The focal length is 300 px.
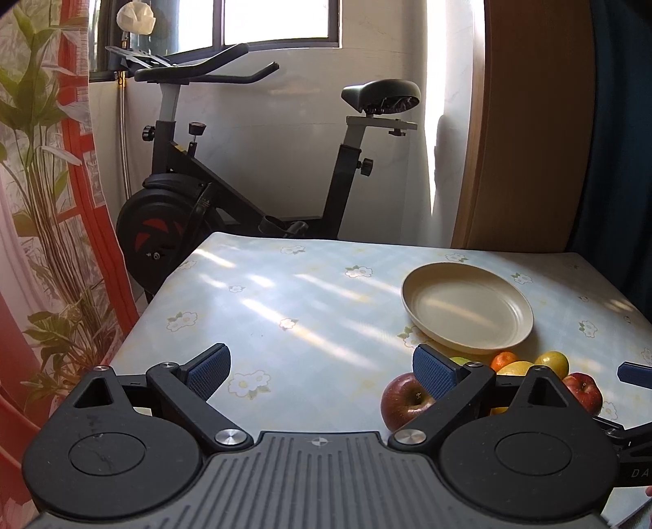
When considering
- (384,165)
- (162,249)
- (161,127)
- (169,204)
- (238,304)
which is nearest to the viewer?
(238,304)

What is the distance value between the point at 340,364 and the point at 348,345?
0.03 meters

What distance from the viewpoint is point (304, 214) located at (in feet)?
3.94

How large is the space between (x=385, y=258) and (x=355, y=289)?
12.0 cm

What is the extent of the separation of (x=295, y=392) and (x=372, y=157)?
99.7 cm

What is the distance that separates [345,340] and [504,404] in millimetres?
280

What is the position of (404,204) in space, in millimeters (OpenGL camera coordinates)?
(332, 289, -1171)

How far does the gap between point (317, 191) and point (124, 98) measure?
95.7 cm

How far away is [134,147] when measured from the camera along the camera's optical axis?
106.0cm

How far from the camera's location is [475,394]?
76 millimetres

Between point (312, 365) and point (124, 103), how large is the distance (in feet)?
4.29

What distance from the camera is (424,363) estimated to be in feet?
0.42

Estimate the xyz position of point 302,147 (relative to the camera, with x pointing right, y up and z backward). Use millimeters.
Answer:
(-71, 483, -1070)

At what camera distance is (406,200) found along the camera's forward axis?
3.791ft

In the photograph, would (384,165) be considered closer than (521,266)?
No

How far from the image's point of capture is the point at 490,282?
16.98 inches

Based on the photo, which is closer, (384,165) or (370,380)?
(370,380)

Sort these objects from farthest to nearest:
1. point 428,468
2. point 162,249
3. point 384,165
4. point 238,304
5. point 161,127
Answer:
point 384,165, point 162,249, point 161,127, point 238,304, point 428,468

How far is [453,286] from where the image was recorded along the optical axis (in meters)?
0.44

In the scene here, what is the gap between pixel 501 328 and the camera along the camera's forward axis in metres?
0.36

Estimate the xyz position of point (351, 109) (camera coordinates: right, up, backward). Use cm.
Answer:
(10.9, 60.5, -98.9)

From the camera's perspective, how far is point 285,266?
50.9 centimetres

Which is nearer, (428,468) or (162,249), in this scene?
(428,468)
